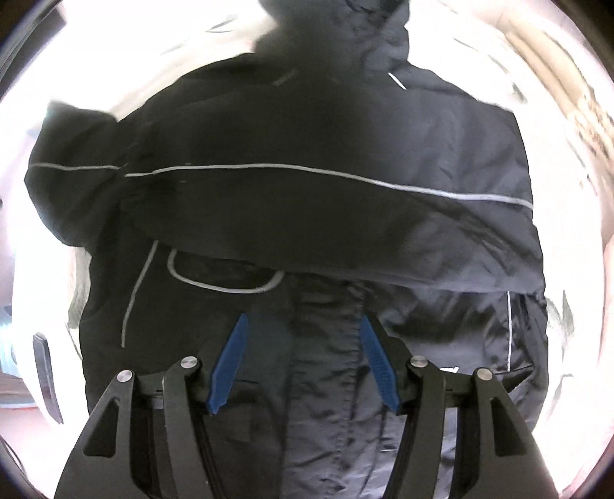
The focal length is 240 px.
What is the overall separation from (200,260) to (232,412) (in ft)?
0.371

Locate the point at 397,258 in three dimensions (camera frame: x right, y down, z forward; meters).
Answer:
(0.063, 0.003, 0.154)

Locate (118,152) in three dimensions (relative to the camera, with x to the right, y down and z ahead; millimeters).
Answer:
(-204, -111, 177)

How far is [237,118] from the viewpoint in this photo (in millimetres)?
178

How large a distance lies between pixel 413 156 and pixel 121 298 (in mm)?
272

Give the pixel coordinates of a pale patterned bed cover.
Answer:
(558, 169)

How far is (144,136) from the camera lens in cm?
17.8

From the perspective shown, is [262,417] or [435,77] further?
[435,77]

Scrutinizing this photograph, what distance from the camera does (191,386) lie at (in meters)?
0.062

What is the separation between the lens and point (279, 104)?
0.590 ft

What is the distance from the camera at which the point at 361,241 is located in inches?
6.19

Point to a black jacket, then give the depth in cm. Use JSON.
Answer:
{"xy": [326, 214], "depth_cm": 16.1}

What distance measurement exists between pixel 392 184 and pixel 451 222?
0.185 feet

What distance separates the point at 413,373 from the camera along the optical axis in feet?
0.212

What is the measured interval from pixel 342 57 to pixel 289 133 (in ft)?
0.389

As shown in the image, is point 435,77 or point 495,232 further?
point 435,77

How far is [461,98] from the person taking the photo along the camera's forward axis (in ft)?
0.559

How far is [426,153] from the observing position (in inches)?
6.57
